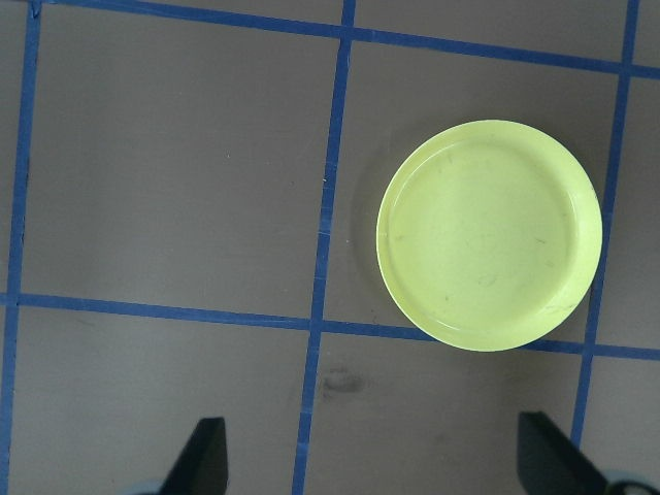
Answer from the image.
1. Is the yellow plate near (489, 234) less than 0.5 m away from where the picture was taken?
Yes
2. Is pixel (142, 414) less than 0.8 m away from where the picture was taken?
Yes
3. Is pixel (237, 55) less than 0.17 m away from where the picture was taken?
No
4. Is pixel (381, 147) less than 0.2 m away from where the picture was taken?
No
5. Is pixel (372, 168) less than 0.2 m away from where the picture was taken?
No
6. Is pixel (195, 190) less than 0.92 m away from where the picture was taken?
Yes
